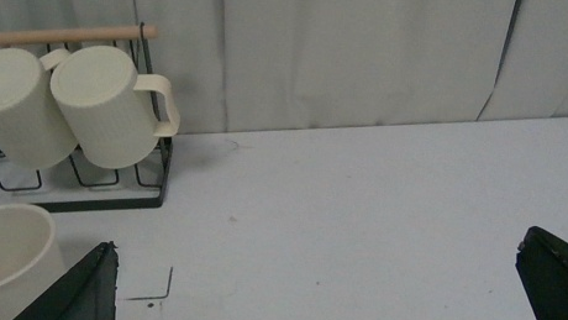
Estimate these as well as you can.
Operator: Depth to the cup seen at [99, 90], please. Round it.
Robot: 42cm
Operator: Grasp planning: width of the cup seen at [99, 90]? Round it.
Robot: 9cm
